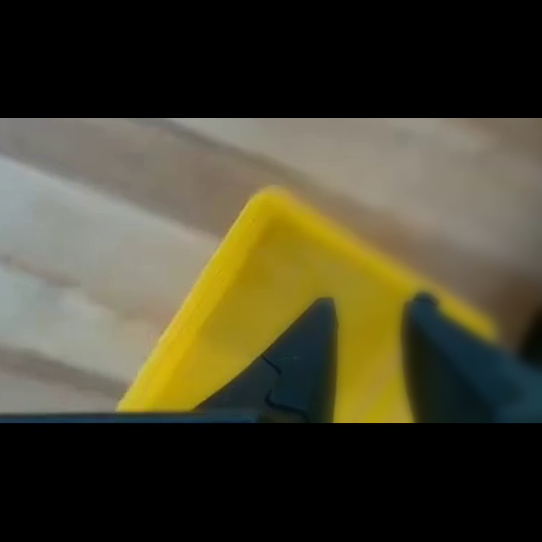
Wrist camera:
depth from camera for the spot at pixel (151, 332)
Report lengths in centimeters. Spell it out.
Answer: twenty-five centimetres
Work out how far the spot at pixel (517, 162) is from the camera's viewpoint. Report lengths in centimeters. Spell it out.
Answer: twenty-three centimetres
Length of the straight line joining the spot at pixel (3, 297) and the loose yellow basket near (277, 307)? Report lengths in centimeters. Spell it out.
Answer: thirteen centimetres
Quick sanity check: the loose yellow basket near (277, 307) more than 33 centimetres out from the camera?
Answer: no
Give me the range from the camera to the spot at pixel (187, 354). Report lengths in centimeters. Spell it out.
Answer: twenty-six centimetres
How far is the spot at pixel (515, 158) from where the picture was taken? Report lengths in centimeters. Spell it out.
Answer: twenty-three centimetres
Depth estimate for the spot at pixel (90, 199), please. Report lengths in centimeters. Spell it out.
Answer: twenty-three centimetres
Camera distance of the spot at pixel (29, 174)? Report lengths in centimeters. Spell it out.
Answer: twenty-three centimetres
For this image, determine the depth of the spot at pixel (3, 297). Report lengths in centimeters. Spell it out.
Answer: twenty-four centimetres
